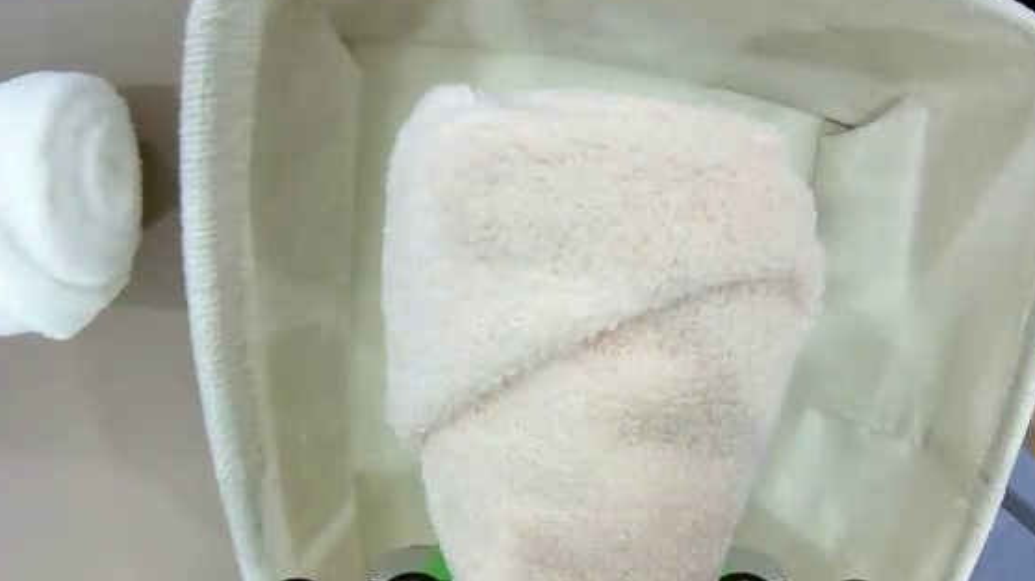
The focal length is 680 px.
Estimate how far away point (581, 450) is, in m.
0.095
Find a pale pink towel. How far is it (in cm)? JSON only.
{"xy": [596, 366], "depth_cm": 9.2}
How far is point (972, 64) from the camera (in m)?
0.169
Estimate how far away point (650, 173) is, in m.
0.089
